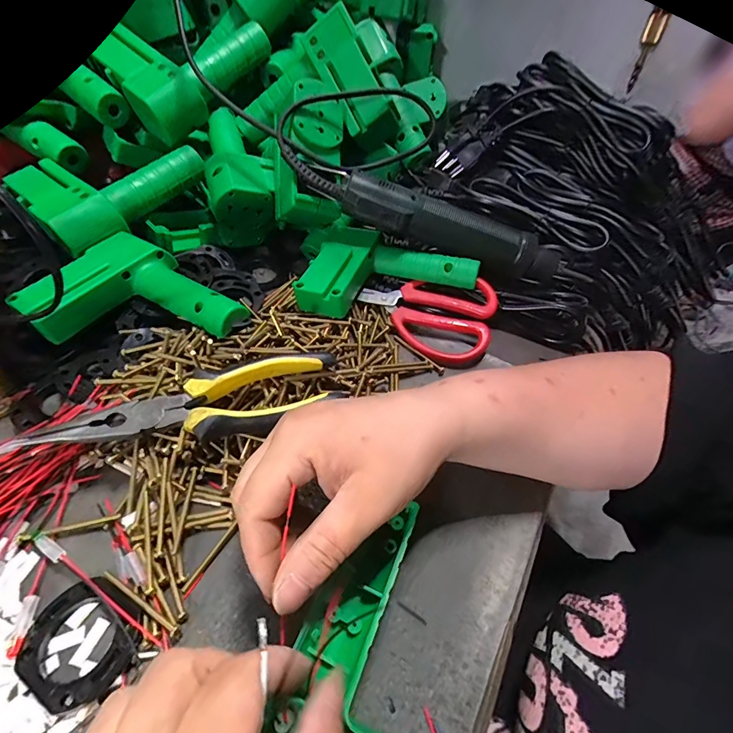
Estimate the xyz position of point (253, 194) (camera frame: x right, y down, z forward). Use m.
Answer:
(-0.108, -0.165, 0.375)

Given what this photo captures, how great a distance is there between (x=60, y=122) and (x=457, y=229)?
0.418 m

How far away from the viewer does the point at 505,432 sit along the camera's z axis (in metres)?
0.210

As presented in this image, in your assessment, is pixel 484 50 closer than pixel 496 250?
No

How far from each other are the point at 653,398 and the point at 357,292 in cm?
24.7

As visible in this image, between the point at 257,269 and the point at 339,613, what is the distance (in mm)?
336

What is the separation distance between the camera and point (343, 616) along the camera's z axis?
199 millimetres

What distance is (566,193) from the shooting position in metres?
0.419

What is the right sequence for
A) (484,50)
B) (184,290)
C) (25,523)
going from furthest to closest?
1. (484,50)
2. (184,290)
3. (25,523)

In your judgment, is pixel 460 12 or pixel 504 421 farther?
pixel 460 12

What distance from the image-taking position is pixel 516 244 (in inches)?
14.31

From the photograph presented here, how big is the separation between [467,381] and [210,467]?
0.174 m

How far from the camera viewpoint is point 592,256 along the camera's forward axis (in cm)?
38.9

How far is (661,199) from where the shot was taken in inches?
16.68

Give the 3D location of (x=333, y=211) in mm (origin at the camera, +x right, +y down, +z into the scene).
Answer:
(-31, -145, 369)

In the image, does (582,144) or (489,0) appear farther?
(489,0)

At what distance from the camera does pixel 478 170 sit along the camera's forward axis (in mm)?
458

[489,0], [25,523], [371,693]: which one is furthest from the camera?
[489,0]

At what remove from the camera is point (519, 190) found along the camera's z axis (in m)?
0.422

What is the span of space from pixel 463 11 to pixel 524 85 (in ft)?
1.017

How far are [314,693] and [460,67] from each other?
2.871ft

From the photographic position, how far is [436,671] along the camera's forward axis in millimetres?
207

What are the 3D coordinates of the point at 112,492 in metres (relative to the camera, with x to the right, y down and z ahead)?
(-0.166, 0.083, 0.257)
